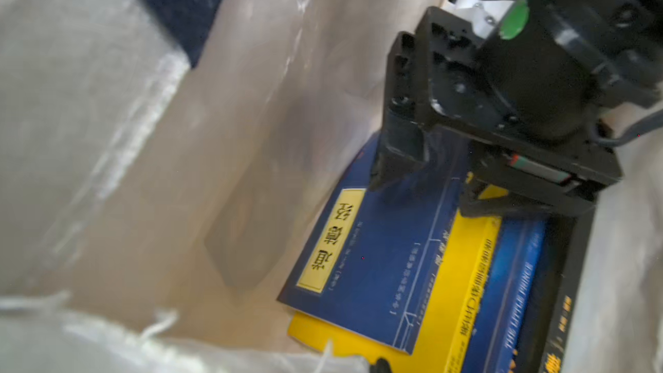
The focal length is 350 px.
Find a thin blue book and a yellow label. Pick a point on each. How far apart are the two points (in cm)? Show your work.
Thin blue book: at (486, 367), depth: about 17.5 cm
Yellow label: at (339, 225), depth: about 28.3 cm
Gap in the image plane: about 9.9 cm
Depth gap = 28.3 - 17.5 = 10.8 cm
Straight-line distance = sqrt(gap in the image plane^2 + depth gap^2) = sqrt(9.9^2 + 10.8^2) = 14.7 cm
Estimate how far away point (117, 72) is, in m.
0.07
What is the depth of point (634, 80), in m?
0.11
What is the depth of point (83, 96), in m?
0.06
